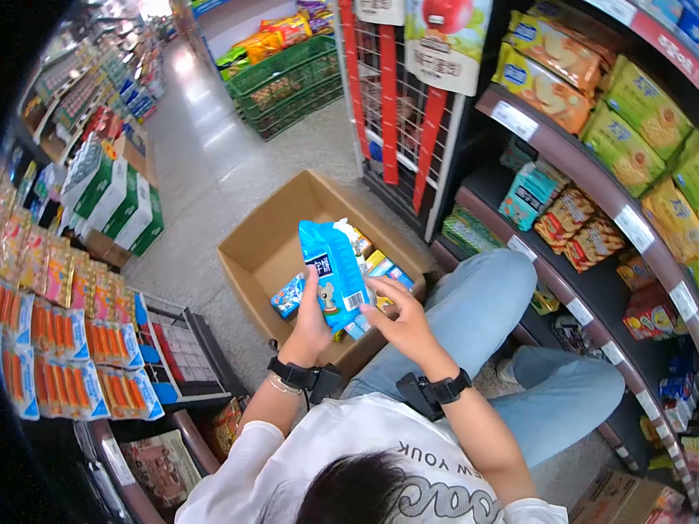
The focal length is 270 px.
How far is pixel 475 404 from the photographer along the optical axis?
0.958ft

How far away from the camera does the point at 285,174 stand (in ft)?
4.28

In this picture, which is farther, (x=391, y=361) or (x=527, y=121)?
(x=391, y=361)

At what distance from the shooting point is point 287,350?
37.8 cm

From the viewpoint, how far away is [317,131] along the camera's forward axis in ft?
4.41

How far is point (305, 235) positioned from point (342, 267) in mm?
69

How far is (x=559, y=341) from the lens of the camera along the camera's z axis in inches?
25.83

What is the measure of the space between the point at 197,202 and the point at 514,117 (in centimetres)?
155.6

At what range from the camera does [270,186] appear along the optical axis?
1297 mm

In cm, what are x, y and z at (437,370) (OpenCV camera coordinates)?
(11.0, 14.2, 31.6)

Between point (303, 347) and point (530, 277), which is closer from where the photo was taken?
point (303, 347)

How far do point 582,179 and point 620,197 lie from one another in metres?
0.08

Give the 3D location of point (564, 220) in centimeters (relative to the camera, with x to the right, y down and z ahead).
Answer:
(46.2, -9.4, 44.4)

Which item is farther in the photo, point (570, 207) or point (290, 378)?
point (570, 207)

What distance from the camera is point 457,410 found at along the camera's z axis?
30.5 centimetres

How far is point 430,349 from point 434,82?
410 mm

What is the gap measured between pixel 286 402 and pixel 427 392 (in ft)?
0.67

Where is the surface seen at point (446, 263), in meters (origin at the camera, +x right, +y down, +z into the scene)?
(0.348, 0.005, 0.935)

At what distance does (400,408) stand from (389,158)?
65.3cm

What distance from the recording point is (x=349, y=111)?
2.509 feet

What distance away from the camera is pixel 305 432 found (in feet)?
0.97
